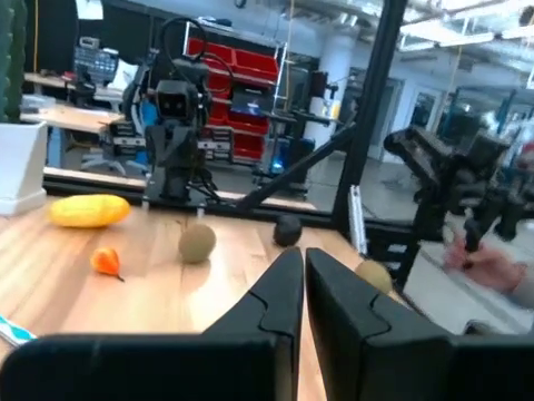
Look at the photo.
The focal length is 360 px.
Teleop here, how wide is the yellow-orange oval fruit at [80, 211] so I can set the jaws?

about 5.0cm

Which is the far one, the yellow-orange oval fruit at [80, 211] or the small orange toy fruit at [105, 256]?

the yellow-orange oval fruit

